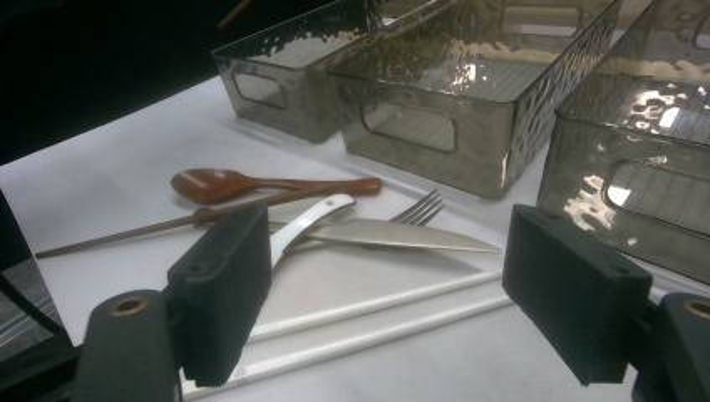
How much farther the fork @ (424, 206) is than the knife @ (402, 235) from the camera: 3.6 cm.
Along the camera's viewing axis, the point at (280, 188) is 30.2 cm out.
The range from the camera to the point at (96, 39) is 103.7 cm.
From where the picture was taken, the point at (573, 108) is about 20.9 cm away.
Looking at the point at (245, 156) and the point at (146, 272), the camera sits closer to the point at (146, 272).
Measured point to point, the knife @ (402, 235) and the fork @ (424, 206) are 4.5 cm apart.
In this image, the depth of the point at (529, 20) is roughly 41.1 cm.
